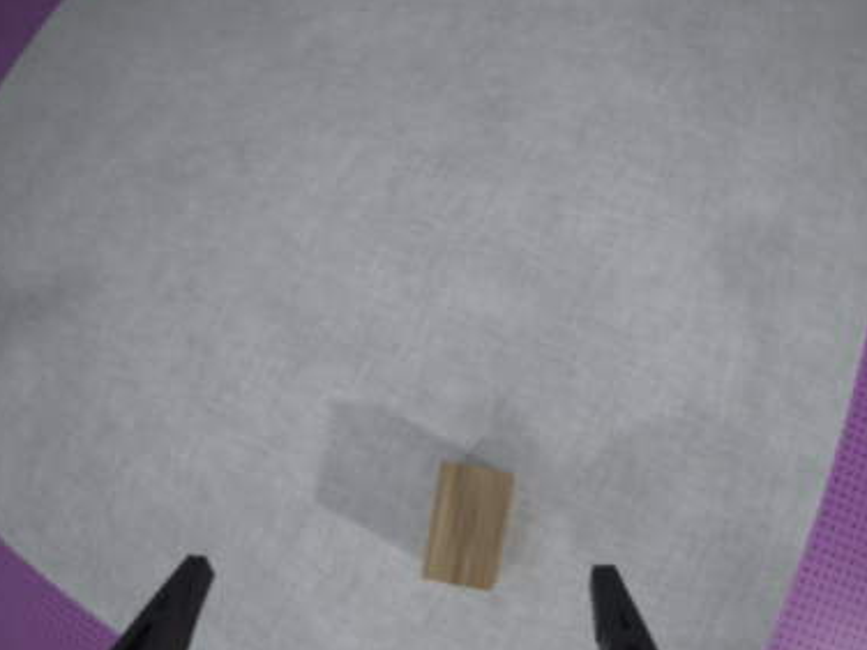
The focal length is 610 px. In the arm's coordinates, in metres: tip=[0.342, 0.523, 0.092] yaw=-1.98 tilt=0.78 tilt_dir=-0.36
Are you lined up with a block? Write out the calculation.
Block: at (469, 526)
Where the gripper would land if lowered straight down: (468, 542)
Gap right in the picture: about 0.001 m
Gap up in the picture: about 0.008 m
Picture right, in the arm's axes = (cos(yaw), sin(yaw)) = (cos(-1.98), sin(-1.98)) = (-0.398, -0.917)
Picture up, in the arm's axes = (-sin(yaw), cos(yaw)) = (0.917, -0.398)
Move = gap right * picture right + gap up * picture up = 0.001 * (-0.398, -0.917) + 0.008 * (0.917, -0.398) = (0.007, -0.004) m
Target = tip + move = (0.342, 0.523) + (0.007, -0.004) = (0.349, 0.519) m
Length of the move = sqrt(0.007^2 + (-0.004)^2) = 0.008 m
Lined up (within 0.02 m)? 0.008 < 0.02, so yes
